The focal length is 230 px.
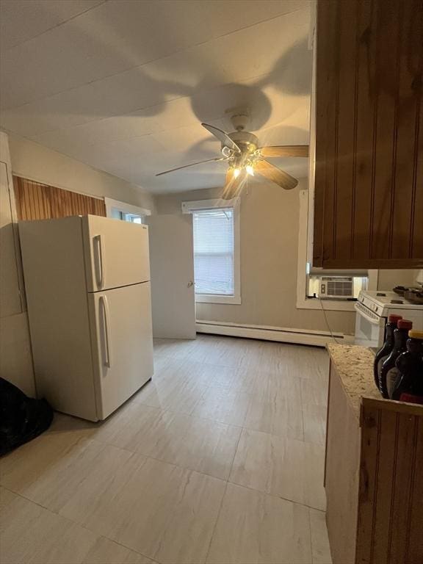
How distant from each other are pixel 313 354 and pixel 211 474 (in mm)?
2183

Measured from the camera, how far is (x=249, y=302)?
3646 mm

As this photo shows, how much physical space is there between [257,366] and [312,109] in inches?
102

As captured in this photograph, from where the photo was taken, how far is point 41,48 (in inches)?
46.0

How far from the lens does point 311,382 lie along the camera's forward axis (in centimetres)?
247

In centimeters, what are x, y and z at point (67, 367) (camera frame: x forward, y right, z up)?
(195, -120, -71)

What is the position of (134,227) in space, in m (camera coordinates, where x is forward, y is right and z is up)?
(2.19, -0.72, 0.51)

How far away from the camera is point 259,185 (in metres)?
3.39

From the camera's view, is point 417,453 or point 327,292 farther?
point 327,292

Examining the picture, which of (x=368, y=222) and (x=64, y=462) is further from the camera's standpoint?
(x=64, y=462)

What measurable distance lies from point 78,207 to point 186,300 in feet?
6.18

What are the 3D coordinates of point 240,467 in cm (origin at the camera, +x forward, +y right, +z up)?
(151, 19, -120)

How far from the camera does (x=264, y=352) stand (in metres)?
3.24

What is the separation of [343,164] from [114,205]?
118 inches

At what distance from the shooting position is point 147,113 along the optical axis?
170 cm

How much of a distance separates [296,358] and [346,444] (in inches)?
89.3

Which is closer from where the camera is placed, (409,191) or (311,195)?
(409,191)

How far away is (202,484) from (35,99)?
265 cm

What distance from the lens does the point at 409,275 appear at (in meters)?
2.88

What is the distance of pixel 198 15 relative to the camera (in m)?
1.01

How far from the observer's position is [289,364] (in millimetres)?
2871

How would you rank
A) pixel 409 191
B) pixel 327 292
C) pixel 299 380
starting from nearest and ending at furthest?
1. pixel 409 191
2. pixel 299 380
3. pixel 327 292

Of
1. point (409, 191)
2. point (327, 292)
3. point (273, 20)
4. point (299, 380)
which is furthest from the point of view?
point (327, 292)
